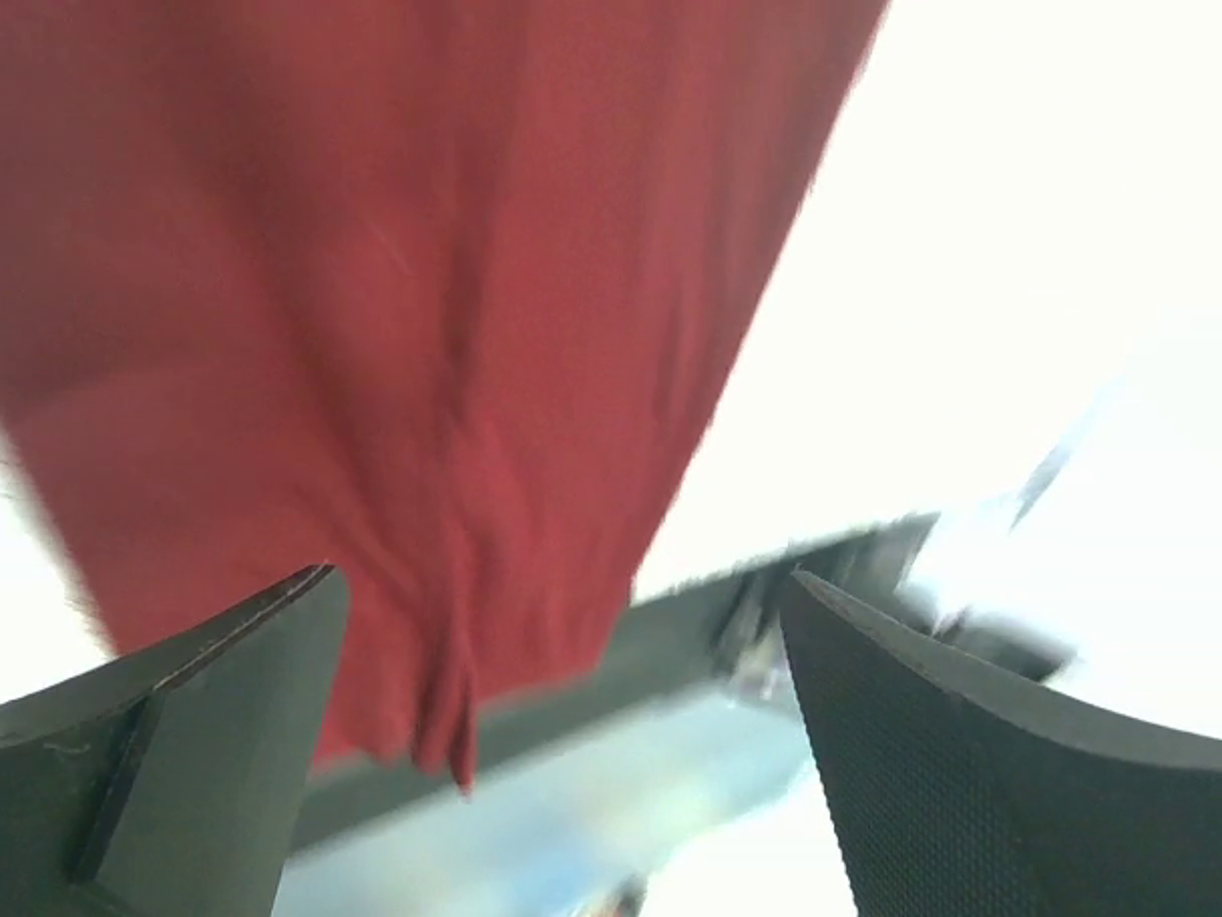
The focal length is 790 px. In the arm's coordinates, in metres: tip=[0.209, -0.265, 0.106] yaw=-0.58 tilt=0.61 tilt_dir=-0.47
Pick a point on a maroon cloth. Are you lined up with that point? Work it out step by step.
Maroon cloth: pixel (374, 286)
Spot straight below the gripper: (359, 349)
Error right in the image: about 0.007 m
Error up in the image: about 0.017 m
Image right, in the arm's axes = (cos(yaw), sin(yaw)) = (cos(-0.58), sin(-0.58)) = (0.836, -0.548)
Image up, in the arm's axes = (-sin(yaw), cos(yaw)) = (0.548, 0.836)
Move = error right * image right + error up * image up = 0.007 * (0.836, -0.548) + 0.017 * (0.548, 0.836) = (0.015, 0.010) m
New position = tip + move = (0.209, -0.265) + (0.015, 0.010) = (0.224, -0.255) m
Distance to move = sqrt(0.015^2 + 0.010^2) = 0.018 m
Lined up (within 0.02 m)? 0.018 < 0.02, so yes
